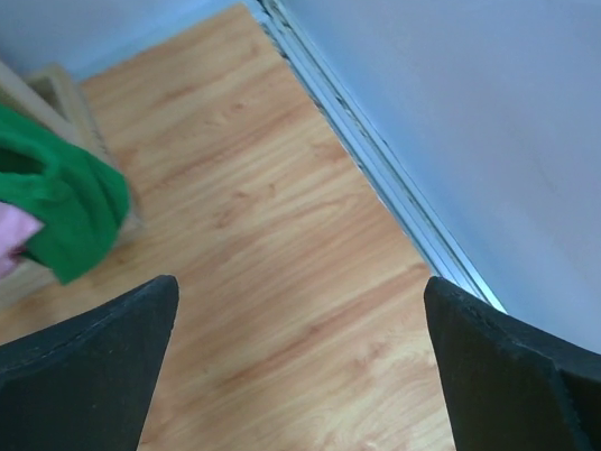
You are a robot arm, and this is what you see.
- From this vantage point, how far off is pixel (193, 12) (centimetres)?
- 63.4 cm
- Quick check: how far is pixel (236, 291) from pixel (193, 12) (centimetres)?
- 41.2 cm
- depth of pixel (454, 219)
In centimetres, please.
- 51.8 cm
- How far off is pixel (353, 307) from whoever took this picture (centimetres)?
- 47.9 cm
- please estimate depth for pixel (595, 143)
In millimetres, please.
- 261 mm
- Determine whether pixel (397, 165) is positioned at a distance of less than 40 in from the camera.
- yep
